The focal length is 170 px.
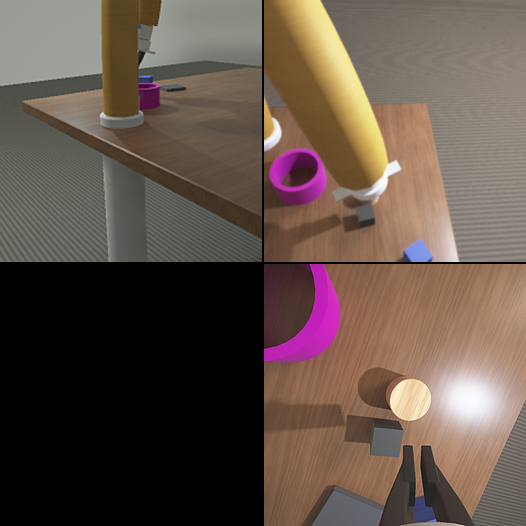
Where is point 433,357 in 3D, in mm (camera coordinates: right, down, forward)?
(40, -38, 176)

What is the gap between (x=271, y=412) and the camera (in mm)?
162

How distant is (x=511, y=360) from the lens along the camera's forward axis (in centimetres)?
19.0

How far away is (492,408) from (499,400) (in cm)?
1.2

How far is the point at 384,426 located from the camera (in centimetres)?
15.9

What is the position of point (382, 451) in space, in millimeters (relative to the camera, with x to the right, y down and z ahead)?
(-11, 51, 157)

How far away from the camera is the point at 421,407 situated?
0.15m

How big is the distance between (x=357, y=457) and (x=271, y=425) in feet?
0.28

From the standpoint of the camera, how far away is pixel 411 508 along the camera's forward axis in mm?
203

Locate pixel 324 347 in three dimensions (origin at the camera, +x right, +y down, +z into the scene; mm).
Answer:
(-62, -41, 153)

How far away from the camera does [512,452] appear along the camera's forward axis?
97.7 centimetres

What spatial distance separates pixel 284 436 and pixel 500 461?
3.695ft

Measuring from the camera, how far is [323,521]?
179 millimetres

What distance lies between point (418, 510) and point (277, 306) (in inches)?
9.36

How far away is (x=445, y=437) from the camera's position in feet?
0.64

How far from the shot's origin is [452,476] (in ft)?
0.67
